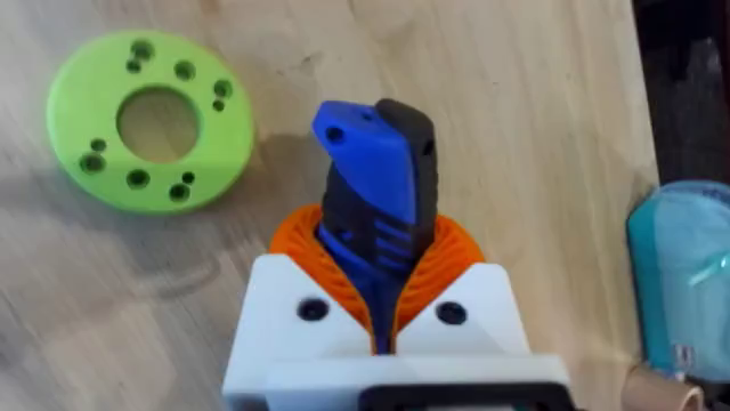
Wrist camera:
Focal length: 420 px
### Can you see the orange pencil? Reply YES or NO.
NO

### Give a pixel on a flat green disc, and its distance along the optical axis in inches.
(x=151, y=120), 8.7 in

